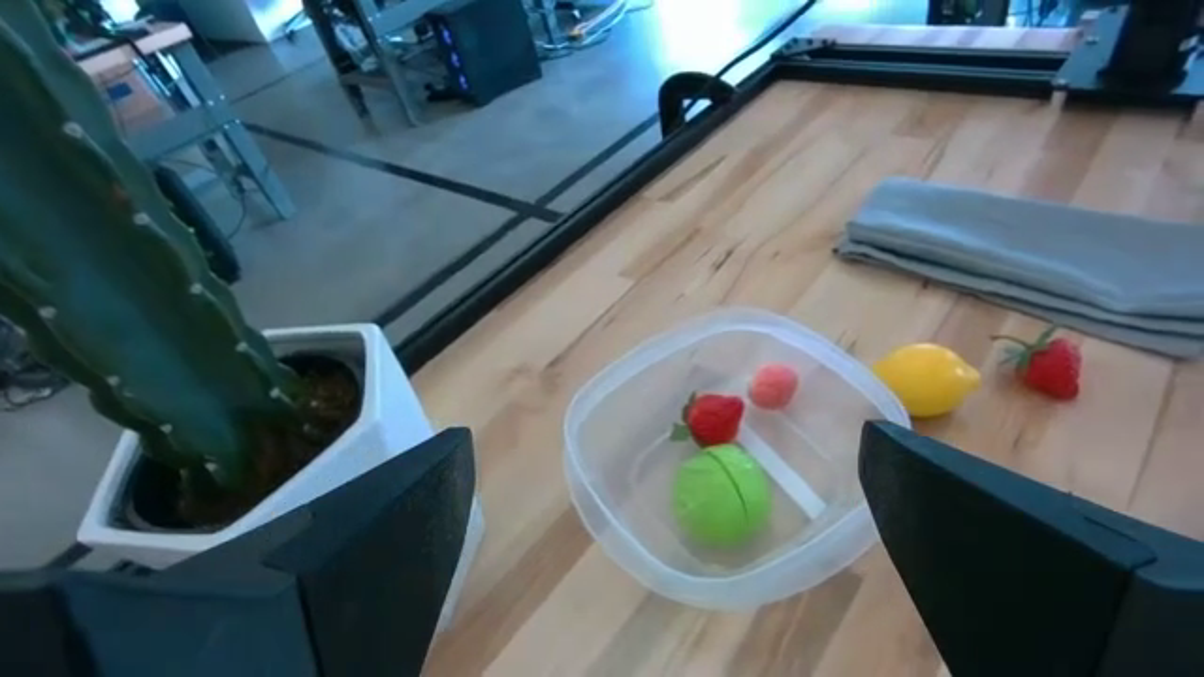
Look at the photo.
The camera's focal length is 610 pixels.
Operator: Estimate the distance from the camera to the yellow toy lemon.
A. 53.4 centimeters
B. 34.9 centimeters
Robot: B.
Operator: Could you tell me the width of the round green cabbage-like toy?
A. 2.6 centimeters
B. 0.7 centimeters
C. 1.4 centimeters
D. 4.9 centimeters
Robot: D.
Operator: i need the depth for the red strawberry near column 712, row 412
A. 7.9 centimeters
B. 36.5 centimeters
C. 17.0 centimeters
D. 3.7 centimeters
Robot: B.
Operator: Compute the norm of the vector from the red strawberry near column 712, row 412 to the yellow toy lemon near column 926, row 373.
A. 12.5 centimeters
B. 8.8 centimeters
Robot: A.
